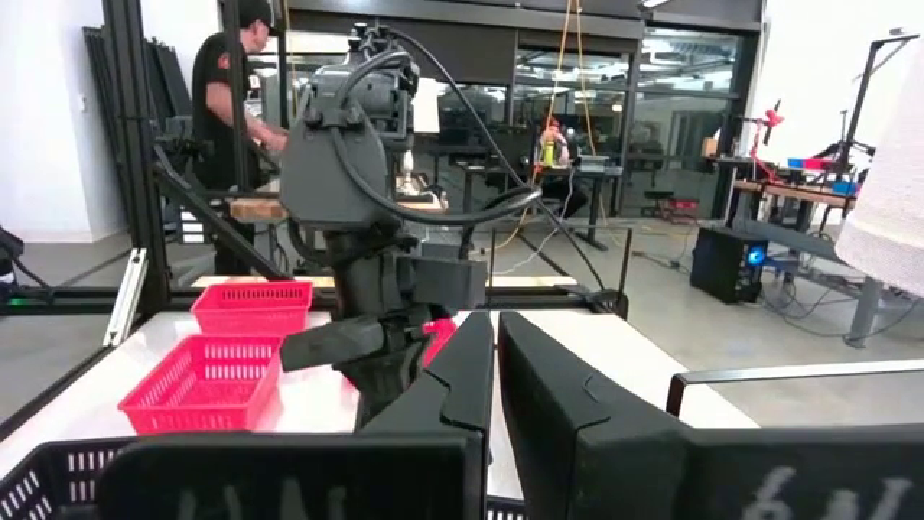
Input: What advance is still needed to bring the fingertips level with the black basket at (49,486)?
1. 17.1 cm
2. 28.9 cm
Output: 1
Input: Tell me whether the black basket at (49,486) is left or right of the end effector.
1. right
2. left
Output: 2
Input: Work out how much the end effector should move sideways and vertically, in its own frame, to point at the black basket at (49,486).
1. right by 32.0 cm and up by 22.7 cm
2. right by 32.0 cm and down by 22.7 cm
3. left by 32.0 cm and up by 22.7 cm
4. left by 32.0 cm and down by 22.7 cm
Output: 4
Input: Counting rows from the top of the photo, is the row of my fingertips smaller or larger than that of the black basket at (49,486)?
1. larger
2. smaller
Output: 2
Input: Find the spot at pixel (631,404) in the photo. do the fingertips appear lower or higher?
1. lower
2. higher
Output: 2
